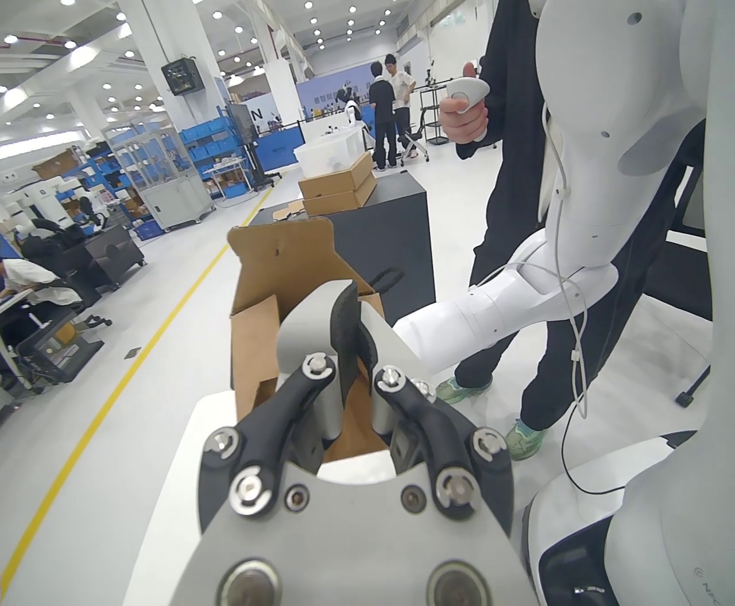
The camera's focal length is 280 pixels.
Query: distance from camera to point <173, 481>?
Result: 57.6 cm
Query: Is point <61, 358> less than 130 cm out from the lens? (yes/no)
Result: no
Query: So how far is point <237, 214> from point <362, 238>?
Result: 448.7 cm
